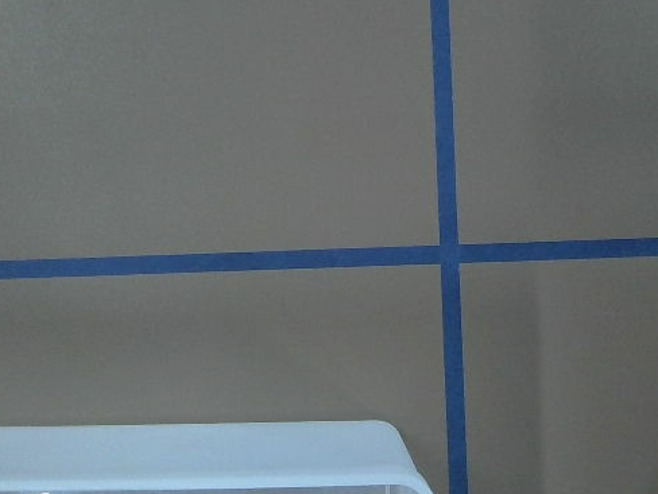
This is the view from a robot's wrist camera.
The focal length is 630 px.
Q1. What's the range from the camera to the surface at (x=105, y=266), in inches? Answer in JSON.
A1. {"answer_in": 13.2}

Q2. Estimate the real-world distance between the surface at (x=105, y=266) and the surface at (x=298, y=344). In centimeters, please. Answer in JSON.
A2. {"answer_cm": 11.0}

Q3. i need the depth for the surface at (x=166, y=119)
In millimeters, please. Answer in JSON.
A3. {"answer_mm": 333}

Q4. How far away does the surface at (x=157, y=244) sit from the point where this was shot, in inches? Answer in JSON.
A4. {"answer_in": 13.2}

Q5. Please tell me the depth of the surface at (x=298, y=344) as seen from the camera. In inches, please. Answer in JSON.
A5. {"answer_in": 13.0}

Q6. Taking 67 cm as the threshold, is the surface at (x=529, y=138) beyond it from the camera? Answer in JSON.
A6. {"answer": false}

